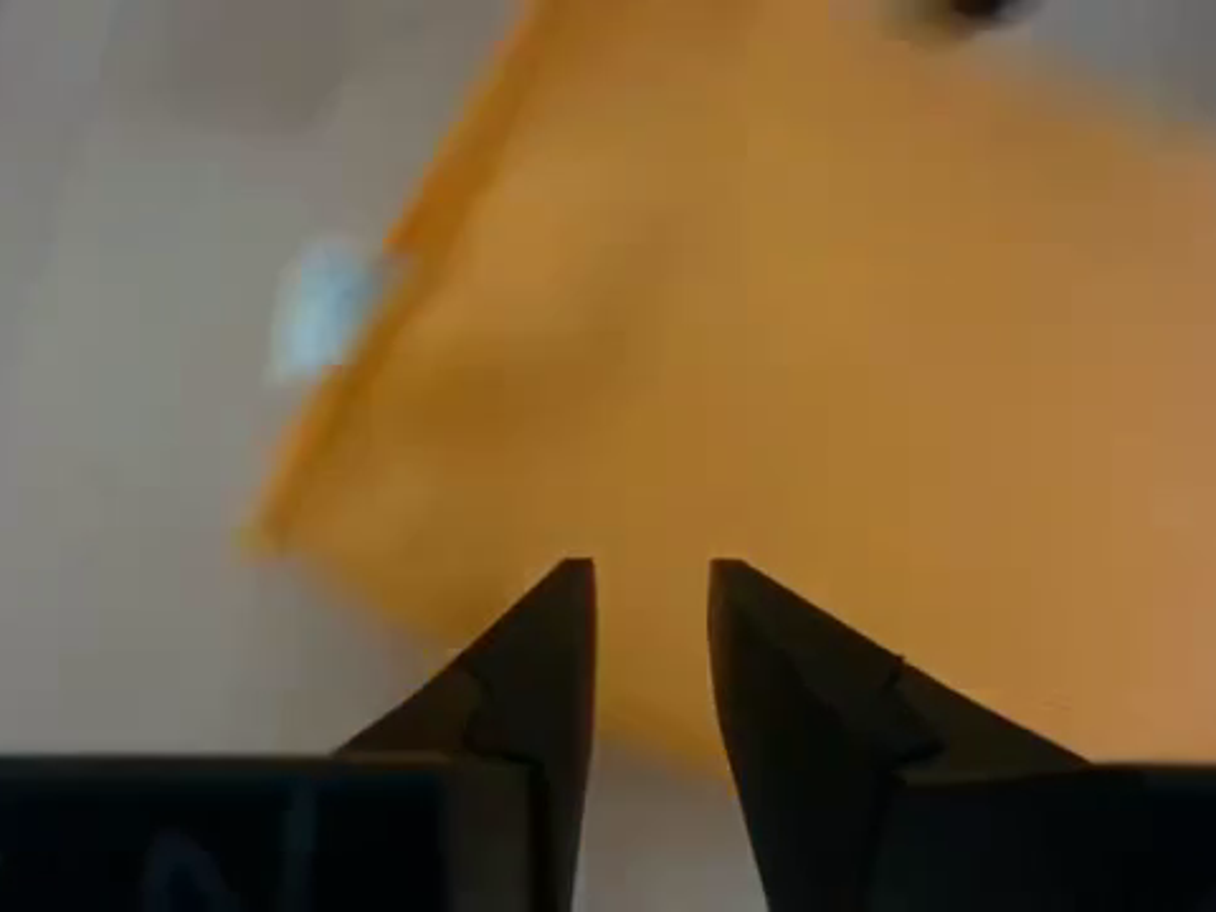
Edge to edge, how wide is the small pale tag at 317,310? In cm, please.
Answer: 1.7
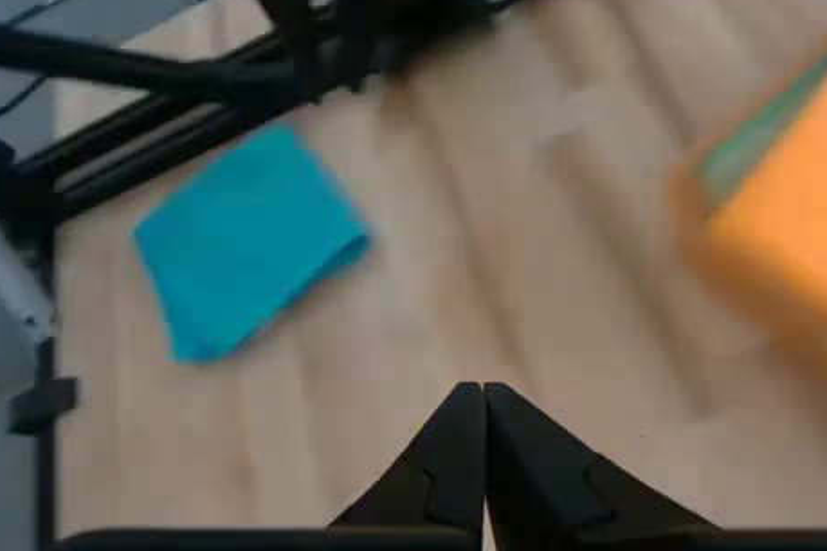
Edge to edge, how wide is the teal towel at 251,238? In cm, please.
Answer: 15.6
